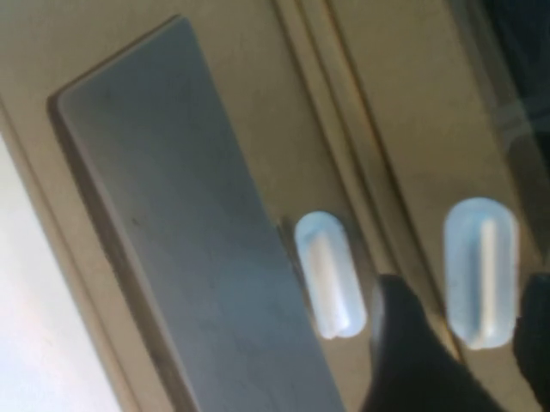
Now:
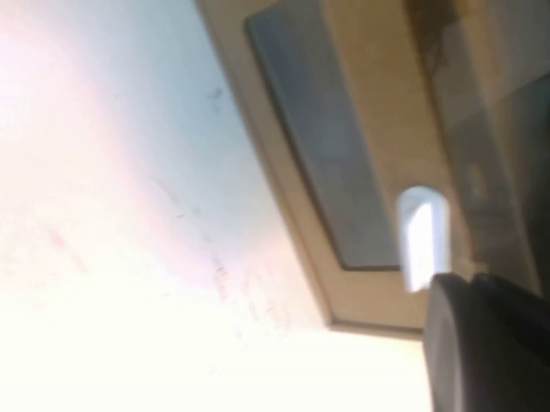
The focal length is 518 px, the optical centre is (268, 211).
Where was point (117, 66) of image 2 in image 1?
out of view
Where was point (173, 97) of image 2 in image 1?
out of view
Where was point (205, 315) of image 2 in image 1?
out of view
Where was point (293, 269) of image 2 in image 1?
out of view
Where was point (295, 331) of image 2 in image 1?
out of view
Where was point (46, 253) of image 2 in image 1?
out of view
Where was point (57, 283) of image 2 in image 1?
out of view
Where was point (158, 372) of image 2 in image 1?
out of view
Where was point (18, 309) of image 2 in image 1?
out of view
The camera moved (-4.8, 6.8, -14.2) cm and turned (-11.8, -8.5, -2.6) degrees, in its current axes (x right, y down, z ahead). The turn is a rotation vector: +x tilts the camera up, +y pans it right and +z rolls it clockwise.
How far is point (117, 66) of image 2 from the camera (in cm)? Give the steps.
In image 1: out of view, so can't triangulate
Depth by eye ~ 29.5 cm
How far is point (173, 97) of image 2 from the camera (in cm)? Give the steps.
In image 1: out of view, so can't triangulate
Depth by eye ~ 32.1 cm
